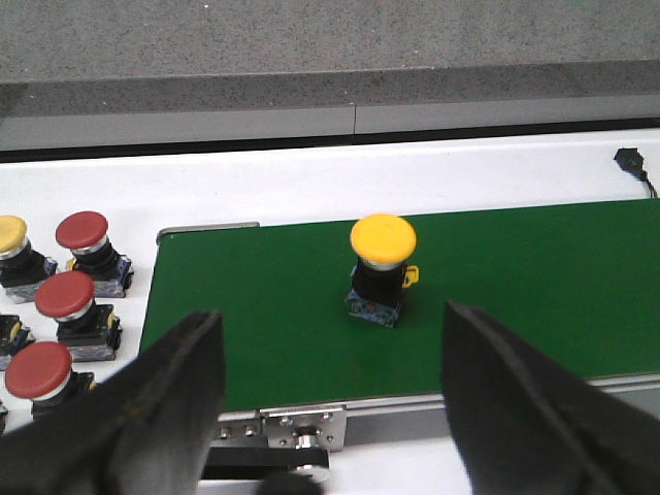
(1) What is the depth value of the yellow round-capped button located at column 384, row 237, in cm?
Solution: 29.0cm
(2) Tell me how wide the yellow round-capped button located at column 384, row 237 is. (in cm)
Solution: 3.7cm
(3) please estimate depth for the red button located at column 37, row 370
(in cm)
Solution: 31.0cm
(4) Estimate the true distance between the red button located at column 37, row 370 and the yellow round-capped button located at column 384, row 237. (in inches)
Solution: 8.9in
